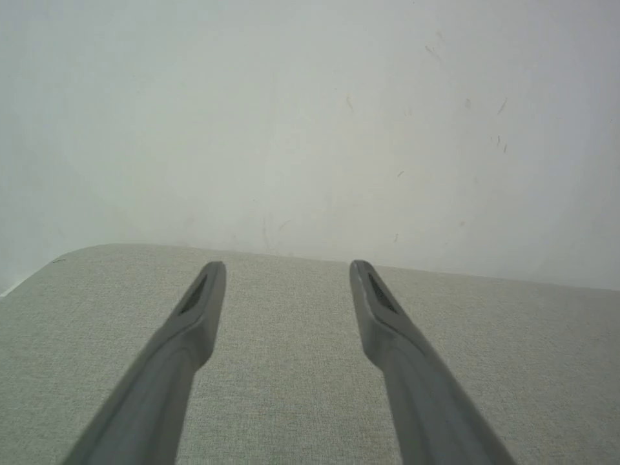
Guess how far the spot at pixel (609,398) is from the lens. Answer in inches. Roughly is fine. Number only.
11
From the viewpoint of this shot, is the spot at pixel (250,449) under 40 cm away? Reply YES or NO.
YES
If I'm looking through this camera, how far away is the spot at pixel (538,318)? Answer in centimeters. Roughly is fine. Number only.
40
